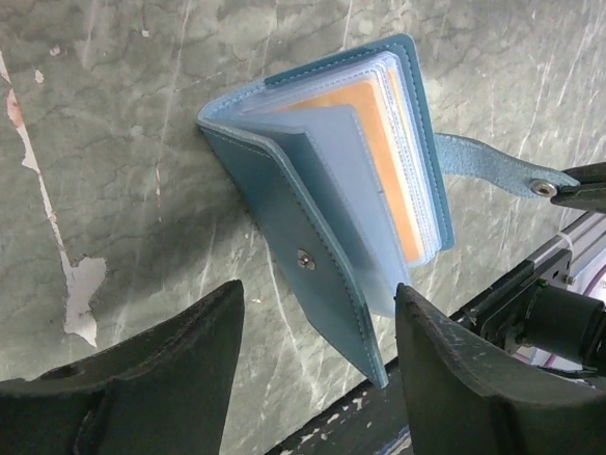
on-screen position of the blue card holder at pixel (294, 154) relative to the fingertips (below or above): above
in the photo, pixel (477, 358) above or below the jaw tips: below
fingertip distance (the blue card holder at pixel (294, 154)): 4.6 cm
